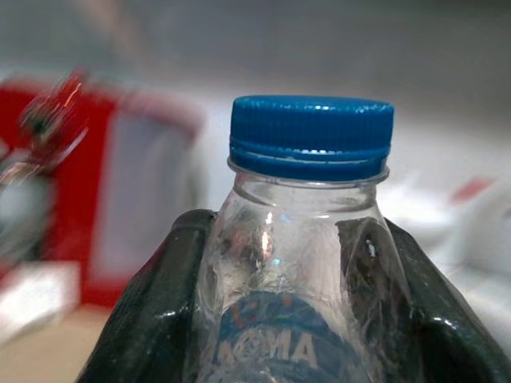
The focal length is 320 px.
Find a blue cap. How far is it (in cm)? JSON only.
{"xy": [291, 137], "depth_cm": 6.0}
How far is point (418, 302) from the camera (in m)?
0.063
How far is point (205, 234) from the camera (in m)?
0.076
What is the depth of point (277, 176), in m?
0.065
